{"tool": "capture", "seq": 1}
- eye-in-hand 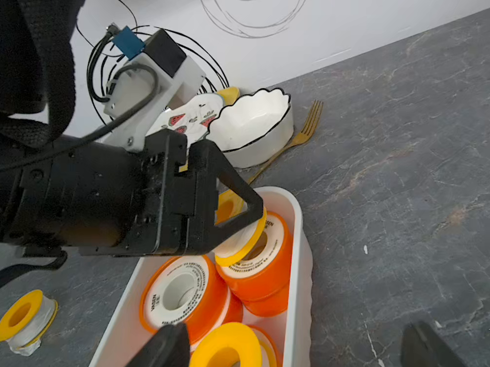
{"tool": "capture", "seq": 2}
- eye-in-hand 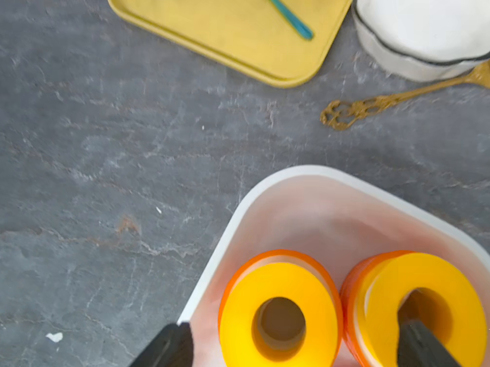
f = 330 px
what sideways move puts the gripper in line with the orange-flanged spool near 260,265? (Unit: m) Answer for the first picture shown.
left 0.029 metres
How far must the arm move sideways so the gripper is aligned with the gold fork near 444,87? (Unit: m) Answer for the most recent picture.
right 0.127 metres
